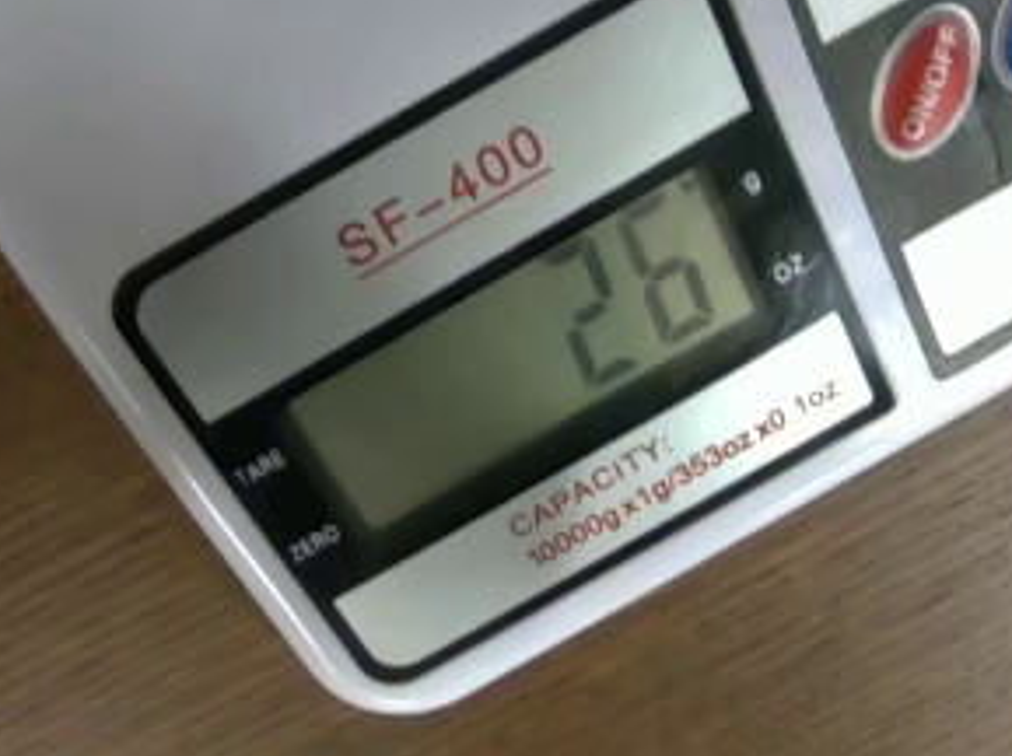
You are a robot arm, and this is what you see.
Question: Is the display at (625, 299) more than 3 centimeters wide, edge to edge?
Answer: no

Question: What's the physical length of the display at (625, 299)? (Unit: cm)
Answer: around 5.0 centimeters

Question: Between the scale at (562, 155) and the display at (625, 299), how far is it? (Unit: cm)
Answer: around 1.7 centimeters

